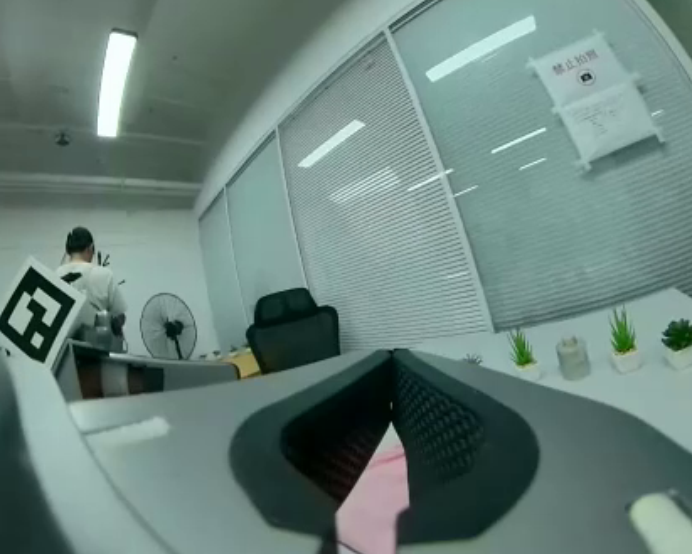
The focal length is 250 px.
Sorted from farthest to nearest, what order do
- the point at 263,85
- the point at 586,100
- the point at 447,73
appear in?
1. the point at 263,85
2. the point at 447,73
3. the point at 586,100

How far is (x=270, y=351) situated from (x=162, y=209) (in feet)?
10.076

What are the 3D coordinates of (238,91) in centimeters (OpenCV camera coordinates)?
(-123.8, -188.5, 223.5)

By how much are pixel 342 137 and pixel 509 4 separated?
1.105m

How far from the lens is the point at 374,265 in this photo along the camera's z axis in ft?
4.325

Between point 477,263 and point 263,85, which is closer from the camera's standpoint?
point 477,263

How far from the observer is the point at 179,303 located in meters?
2.881

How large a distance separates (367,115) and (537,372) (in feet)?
4.422

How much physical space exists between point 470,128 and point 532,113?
0.263m

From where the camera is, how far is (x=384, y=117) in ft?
3.661

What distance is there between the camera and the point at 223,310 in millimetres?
3021

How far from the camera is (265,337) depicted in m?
1.432

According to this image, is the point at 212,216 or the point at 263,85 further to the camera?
the point at 212,216

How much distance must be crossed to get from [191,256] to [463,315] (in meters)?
3.530

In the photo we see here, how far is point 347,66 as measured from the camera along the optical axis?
4.034 feet

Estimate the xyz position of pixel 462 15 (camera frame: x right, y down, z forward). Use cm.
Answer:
(49.0, -119.7, 71.2)

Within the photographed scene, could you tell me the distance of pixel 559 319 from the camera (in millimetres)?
757

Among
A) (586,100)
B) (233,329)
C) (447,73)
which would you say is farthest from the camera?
(233,329)

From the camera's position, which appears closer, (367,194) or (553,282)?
(553,282)

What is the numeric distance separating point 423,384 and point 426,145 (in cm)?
114.6

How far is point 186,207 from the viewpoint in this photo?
3413mm

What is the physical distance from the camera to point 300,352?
56.16 inches

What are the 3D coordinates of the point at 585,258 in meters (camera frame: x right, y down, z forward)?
(0.830, -0.029, 0.657)
